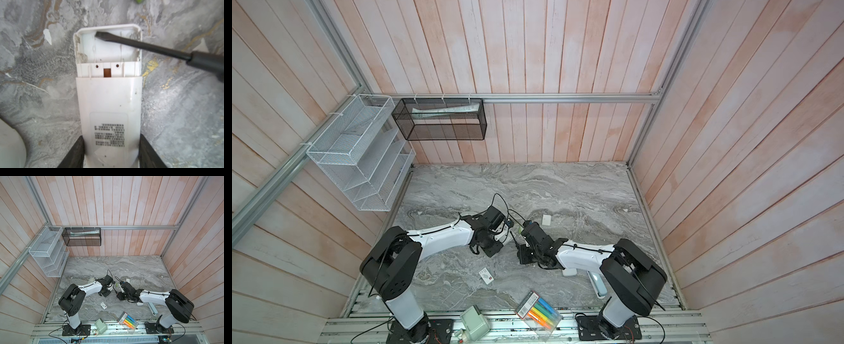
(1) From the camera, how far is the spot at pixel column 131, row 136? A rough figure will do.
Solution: About 8 centimetres
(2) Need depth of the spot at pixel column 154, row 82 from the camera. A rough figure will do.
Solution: About 8 centimetres
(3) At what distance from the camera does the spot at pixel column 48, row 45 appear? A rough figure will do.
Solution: About 9 centimetres
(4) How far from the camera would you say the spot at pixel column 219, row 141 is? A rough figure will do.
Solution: About 9 centimetres
